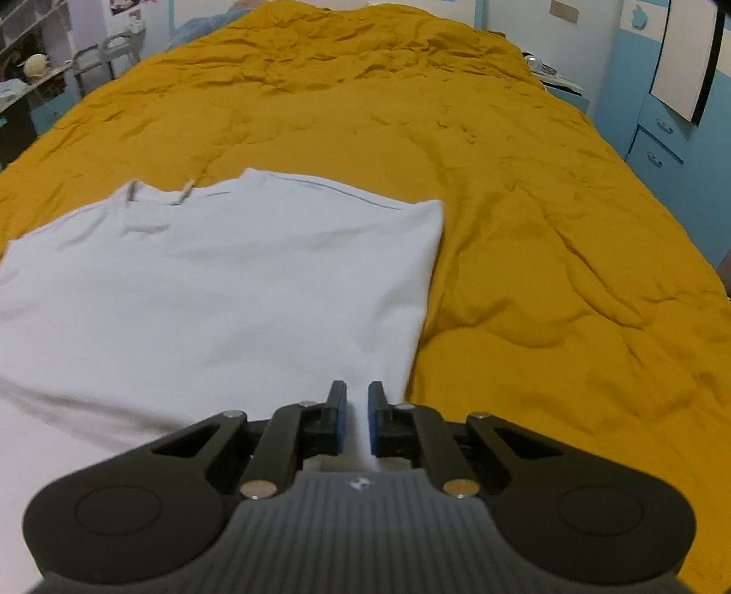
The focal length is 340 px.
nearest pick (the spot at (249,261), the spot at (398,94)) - the spot at (249,261)
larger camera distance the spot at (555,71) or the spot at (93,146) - the spot at (555,71)
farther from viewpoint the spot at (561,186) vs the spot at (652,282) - the spot at (561,186)
